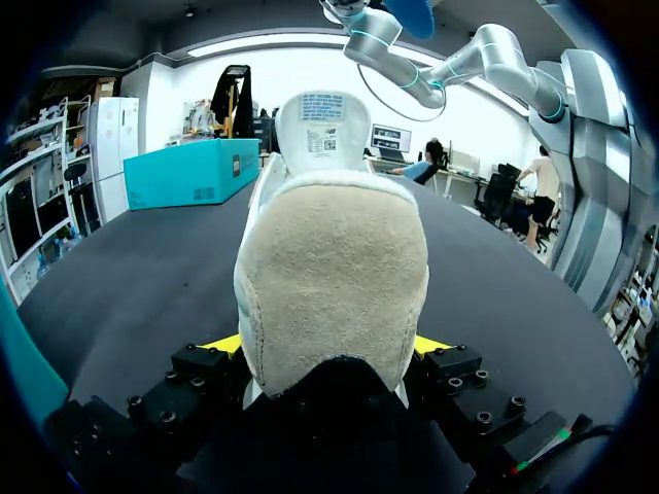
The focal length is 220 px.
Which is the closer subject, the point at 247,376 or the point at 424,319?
the point at 247,376

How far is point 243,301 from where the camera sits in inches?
2.40

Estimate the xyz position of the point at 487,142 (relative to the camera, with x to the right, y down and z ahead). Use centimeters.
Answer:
(289.8, -199.2, 278.0)

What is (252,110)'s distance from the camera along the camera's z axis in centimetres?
196.1

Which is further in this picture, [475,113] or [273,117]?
[475,113]

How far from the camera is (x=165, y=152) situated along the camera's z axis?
338 mm

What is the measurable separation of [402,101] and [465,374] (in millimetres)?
3528

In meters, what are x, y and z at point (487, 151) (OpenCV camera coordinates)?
(2.913, -1.833, 2.862)

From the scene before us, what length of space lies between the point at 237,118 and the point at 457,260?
99.41 inches

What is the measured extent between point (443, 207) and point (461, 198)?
3272 millimetres

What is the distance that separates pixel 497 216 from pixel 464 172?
0.914m

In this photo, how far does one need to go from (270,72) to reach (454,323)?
349.0 cm

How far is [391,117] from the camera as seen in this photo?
104.45 inches

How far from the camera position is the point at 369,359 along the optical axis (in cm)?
5.8

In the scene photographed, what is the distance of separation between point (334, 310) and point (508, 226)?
405.8 centimetres

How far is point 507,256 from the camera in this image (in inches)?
11.46

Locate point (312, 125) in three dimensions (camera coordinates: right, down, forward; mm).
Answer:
(-11, -95, 143)

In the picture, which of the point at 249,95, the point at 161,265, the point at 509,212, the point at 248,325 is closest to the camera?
the point at 248,325

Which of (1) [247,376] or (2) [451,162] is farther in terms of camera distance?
(2) [451,162]

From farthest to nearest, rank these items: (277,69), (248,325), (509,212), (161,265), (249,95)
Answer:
(509,212)
(277,69)
(249,95)
(161,265)
(248,325)

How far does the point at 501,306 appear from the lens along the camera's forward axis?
179 mm

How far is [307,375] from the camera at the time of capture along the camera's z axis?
0.058 m

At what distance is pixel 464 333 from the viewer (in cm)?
15.0
